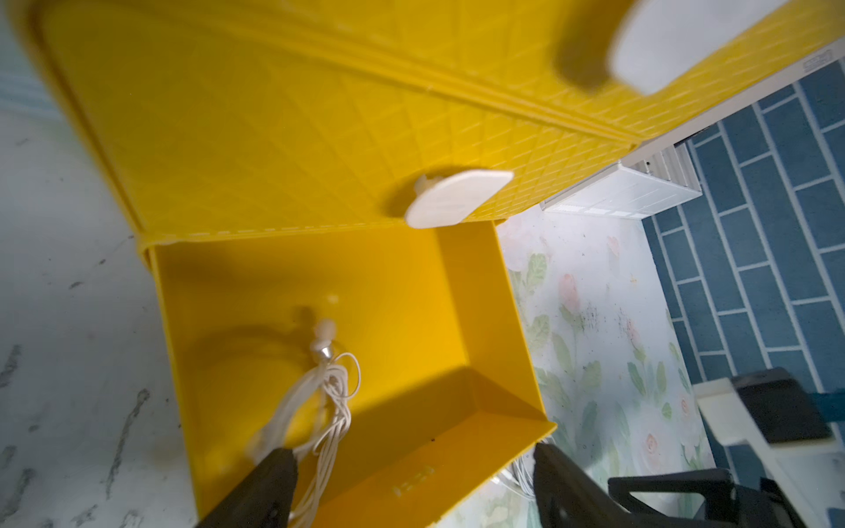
Query: If the hand keeps moving straight where it points, how far until the fingertips are level with the bundled earphones @ (x=328, y=392), in millimetres? Leave out the unit.
Result: 61
Query: In the photo, does the bundled earphones @ (x=328, y=392) appear to the left of the hand?
Result: yes
